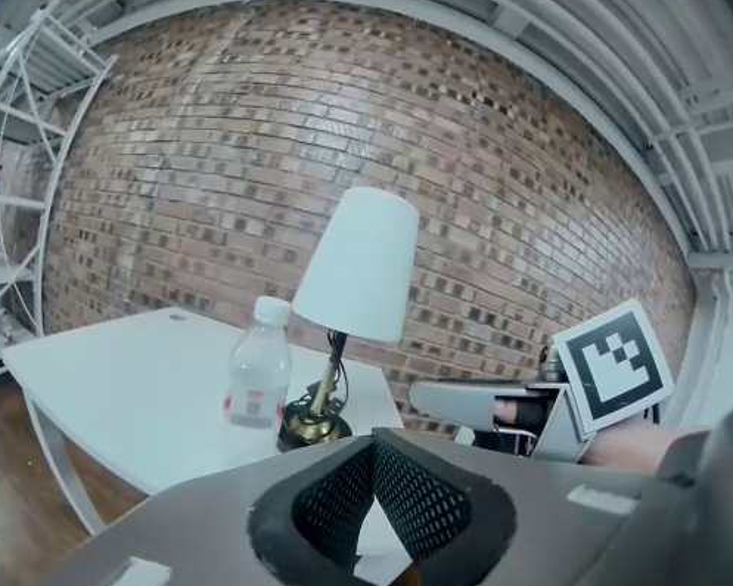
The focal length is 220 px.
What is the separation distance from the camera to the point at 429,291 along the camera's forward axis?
2.494ft

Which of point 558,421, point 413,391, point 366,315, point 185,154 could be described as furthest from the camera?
point 185,154

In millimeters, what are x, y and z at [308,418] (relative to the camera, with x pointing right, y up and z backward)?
(-88, -189, -300)

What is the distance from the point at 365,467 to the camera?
86 millimetres

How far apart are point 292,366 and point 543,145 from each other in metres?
1.357

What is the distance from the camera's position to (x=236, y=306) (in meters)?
0.705

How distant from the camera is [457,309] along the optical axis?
2.537 ft

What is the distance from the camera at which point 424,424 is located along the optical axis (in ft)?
2.588

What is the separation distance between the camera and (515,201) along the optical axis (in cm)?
77.1

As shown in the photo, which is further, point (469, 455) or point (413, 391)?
point (413, 391)

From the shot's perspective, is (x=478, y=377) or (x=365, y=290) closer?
(x=365, y=290)

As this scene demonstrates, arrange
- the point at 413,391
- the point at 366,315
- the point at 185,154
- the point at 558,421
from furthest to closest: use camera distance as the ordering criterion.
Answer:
the point at 185,154
the point at 366,315
the point at 413,391
the point at 558,421

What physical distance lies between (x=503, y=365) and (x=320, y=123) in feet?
3.807

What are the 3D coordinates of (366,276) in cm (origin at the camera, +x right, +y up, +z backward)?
(0.0, 1.8, -24.5)

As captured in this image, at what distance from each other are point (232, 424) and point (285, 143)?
844 millimetres

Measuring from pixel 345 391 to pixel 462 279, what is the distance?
55.3 cm

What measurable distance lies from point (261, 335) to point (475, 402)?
0.185 meters

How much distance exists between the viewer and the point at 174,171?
65.1cm

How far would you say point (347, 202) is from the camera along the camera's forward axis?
265mm

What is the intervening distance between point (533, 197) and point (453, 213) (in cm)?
40.2

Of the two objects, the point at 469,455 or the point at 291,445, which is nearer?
the point at 469,455

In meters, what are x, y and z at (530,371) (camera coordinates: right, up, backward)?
(0.729, -0.332, -0.822)

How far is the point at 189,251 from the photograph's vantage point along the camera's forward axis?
678mm
